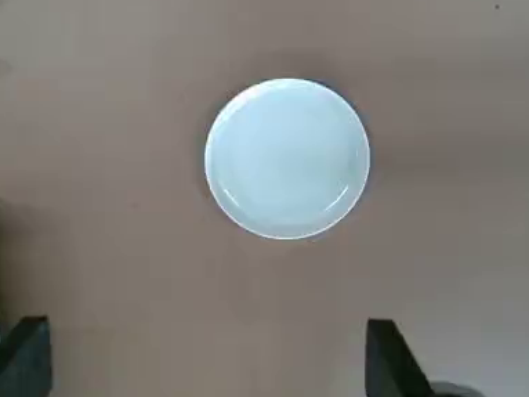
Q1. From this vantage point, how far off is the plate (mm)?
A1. 614

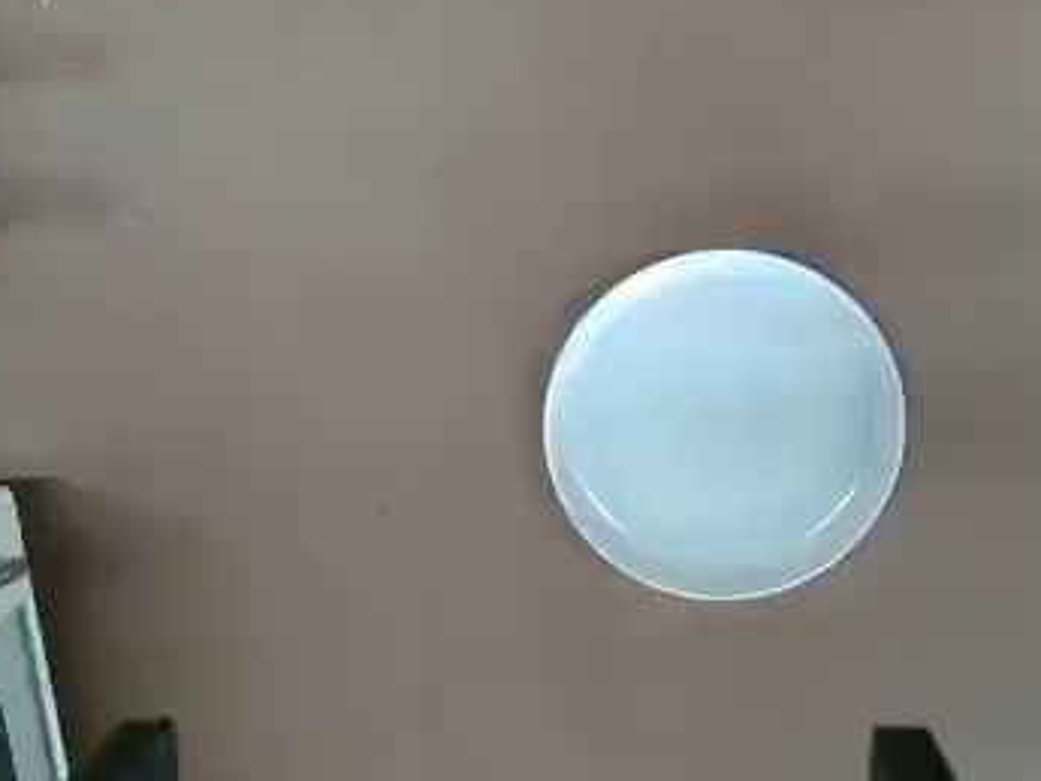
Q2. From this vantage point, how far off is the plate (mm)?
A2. 614

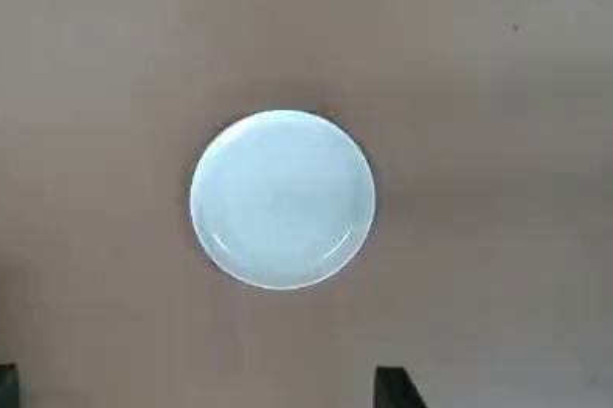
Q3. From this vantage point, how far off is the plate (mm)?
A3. 617

